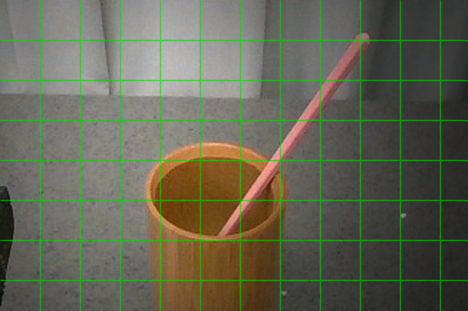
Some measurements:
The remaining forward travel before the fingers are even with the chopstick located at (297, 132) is 186 millimeters.
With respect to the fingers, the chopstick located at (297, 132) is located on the right.
